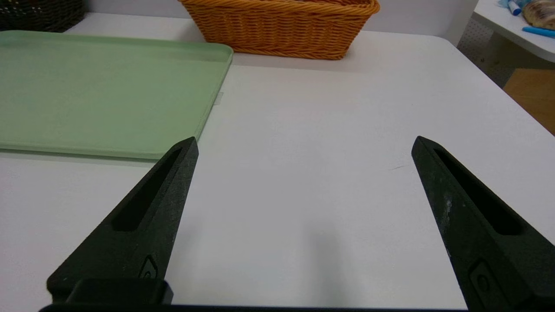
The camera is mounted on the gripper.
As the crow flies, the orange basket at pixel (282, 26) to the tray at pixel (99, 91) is 256 mm.
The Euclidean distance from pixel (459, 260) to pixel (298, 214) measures 148 mm.
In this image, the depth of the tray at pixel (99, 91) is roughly 344 mm.
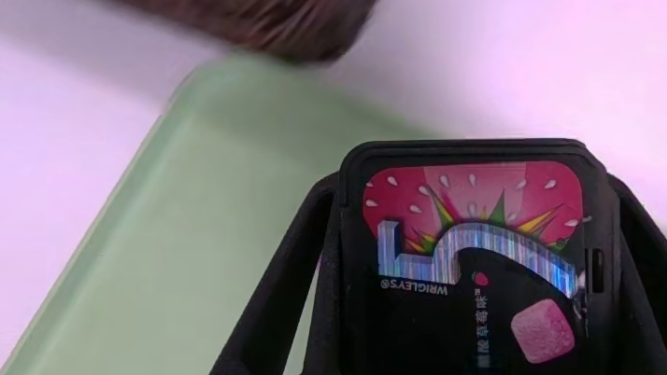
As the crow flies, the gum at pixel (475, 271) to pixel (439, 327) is 11 mm.
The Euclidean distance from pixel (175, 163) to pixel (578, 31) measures 217 mm.
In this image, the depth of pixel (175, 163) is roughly 320 mm.
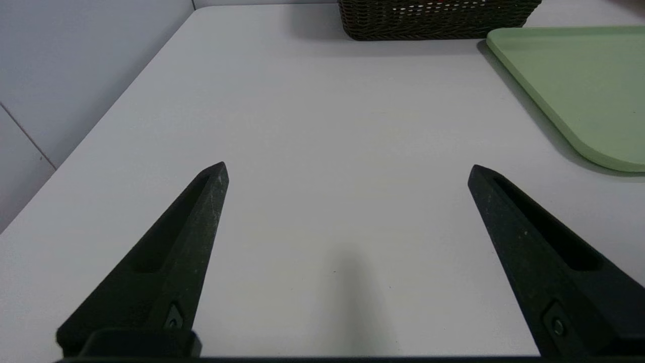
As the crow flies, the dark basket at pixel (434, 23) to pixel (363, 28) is 90 mm.
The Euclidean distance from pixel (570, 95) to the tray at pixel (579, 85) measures 25 mm.
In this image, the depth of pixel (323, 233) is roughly 213 mm.
